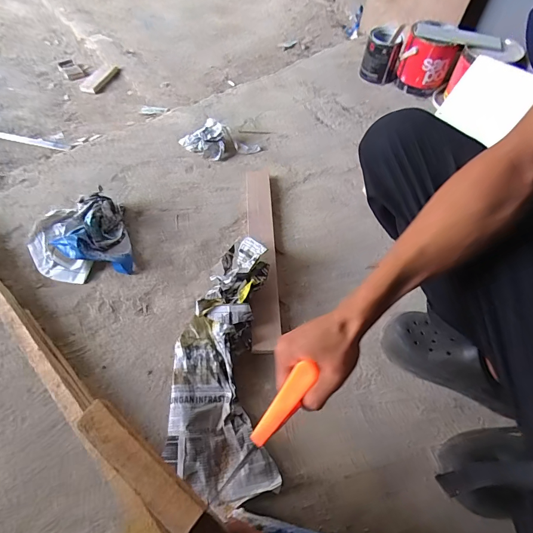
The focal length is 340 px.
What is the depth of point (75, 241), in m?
0.69
